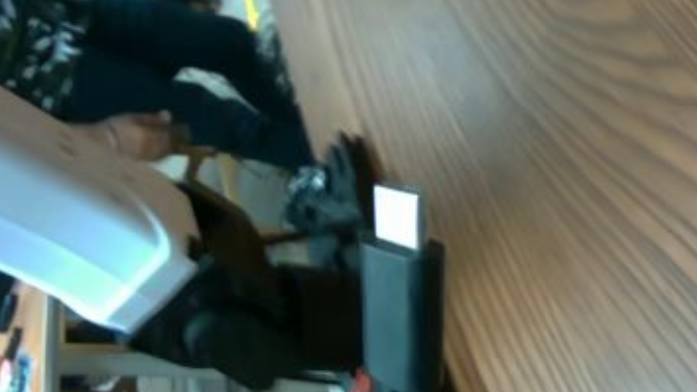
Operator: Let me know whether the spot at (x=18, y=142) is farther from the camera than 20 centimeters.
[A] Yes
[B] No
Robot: A
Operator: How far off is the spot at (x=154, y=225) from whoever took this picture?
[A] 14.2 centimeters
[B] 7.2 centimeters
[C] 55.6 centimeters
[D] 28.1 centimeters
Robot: D
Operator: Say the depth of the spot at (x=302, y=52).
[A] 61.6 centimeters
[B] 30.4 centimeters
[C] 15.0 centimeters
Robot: A
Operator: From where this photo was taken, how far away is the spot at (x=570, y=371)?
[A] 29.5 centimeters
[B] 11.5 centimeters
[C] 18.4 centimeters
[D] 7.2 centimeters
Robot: A
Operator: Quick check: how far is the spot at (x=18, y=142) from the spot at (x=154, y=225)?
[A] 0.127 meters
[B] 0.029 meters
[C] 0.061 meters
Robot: C
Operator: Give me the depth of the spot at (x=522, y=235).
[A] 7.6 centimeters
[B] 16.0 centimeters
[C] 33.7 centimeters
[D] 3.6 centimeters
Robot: C
